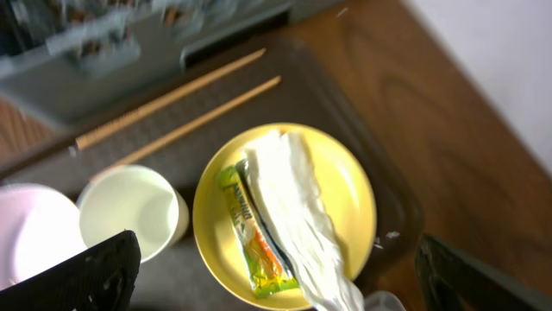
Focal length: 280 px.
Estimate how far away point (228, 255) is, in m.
0.286
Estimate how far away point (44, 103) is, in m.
0.272
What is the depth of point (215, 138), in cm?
32.0
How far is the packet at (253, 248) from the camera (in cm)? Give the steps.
True size: about 12.7 cm
Edges: (217, 180), (277, 292)
Size in the image = sqrt((277 - 217)^2 + (292 - 180)^2) = 127 px
Depth = focal length * true size / size in the image = 280 * 12.7 / 127 = 28.0 cm
